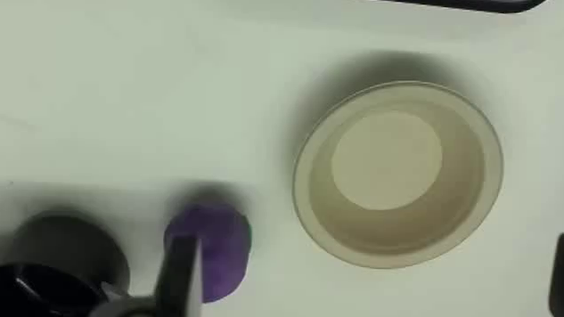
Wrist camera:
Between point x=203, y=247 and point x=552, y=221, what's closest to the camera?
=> point x=203, y=247
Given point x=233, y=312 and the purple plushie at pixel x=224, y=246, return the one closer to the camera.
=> purple plushie at pixel x=224, y=246
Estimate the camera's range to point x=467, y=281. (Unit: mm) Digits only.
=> 587
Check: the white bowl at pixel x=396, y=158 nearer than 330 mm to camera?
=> No.
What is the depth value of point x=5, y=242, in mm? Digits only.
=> 539
